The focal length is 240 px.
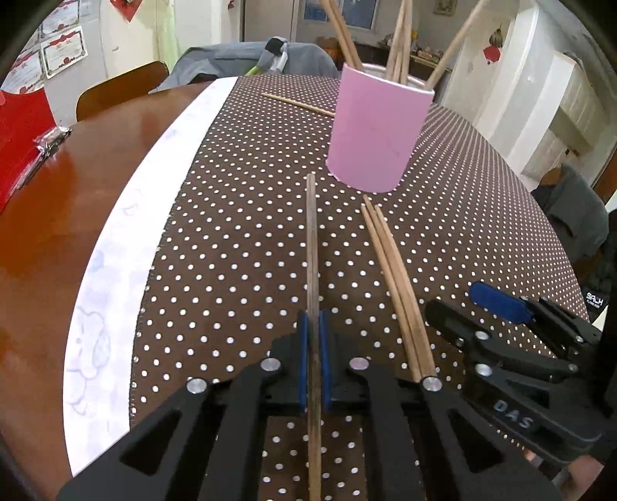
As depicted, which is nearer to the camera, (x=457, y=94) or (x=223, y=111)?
(x=223, y=111)

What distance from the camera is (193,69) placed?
42.4cm

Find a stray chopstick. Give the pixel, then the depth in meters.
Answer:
(297, 103), 0.315 meters

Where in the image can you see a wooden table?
(46, 216)

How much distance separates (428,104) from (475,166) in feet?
0.77

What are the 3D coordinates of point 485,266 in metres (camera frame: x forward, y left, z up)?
(0.181, -0.166, -0.009)

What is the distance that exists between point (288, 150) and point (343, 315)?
0.18m

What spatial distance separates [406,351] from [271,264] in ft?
0.35

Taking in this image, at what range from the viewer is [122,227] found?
0.16m

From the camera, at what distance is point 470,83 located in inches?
84.89

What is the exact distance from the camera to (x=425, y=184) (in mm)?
236

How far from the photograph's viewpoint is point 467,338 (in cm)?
10.3

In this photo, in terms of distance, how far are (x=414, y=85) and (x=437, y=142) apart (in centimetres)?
19.3

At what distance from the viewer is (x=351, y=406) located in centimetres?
6.5

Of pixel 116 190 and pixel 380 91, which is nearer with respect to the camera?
pixel 380 91

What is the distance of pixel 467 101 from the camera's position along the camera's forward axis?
2361mm

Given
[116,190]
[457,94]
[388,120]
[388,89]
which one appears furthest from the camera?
[457,94]

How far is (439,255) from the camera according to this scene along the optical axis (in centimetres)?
18.1

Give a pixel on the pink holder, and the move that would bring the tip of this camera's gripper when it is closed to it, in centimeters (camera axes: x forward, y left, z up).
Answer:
[376,135], offset (3.6, -5.3, 13.2)

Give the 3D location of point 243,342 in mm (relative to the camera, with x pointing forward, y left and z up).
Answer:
(129, 39, -50)
